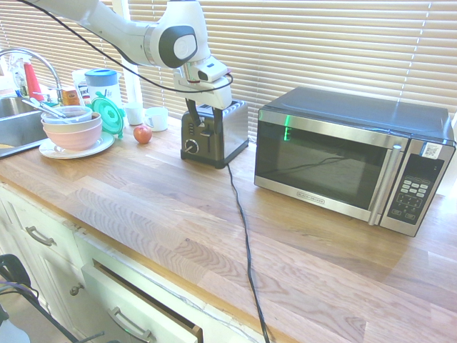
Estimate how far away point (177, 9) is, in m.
0.609
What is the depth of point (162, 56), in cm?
59.8
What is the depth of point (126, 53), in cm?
65.6
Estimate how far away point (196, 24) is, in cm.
64.1
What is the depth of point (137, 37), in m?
0.616
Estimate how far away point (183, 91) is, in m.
0.817
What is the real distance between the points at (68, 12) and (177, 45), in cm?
21.3
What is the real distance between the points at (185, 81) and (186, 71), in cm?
7.6
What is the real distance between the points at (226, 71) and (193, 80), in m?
0.091
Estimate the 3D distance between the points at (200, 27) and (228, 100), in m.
0.178
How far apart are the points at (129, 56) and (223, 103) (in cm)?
24.4
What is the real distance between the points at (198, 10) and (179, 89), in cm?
23.7
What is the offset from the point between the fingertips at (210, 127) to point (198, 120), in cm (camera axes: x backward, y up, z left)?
-0.8, 2.3, 3.8
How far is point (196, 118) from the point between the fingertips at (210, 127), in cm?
4.9
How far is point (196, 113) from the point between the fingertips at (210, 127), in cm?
6.0
